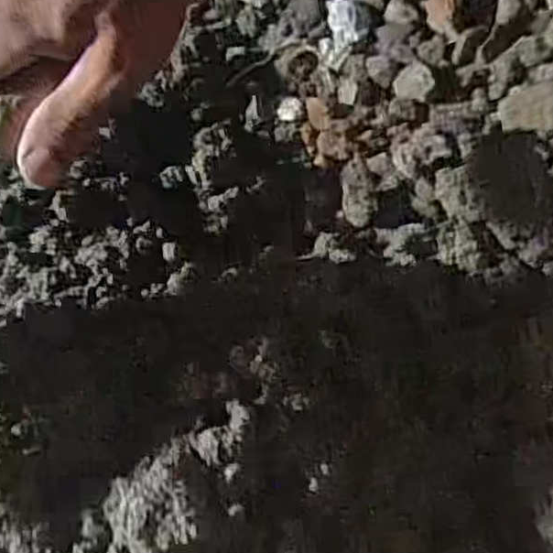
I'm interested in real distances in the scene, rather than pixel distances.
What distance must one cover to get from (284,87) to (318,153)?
6.0cm

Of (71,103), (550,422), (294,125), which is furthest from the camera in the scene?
(294,125)

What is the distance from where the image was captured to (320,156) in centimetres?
51.7

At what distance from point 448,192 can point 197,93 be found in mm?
190

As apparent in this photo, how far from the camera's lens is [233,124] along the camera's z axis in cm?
51.4

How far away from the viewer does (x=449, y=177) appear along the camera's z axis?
0.489m

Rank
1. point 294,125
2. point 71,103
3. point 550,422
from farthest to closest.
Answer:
point 294,125 > point 550,422 > point 71,103

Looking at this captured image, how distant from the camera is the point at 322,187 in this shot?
19.92 inches

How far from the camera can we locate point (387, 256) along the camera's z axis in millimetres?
486

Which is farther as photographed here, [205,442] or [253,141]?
[253,141]

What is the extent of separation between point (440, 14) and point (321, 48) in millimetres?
91

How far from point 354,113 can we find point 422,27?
0.083 metres

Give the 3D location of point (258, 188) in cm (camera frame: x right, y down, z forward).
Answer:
(-1.3, -6.0, 48.8)

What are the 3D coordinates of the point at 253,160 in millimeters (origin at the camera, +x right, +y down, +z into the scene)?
(-18, -81, 505)

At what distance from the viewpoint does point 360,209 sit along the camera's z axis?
494 mm

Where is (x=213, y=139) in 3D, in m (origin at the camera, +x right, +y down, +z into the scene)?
(-0.045, -0.094, 0.491)

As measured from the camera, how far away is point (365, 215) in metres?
0.494

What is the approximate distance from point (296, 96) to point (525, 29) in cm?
17.1

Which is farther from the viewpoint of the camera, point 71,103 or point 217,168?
point 217,168

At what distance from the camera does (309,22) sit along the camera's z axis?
1.809 feet

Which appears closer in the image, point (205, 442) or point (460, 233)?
point (205, 442)

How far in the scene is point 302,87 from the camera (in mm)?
539

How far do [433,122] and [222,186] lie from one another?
0.167 metres
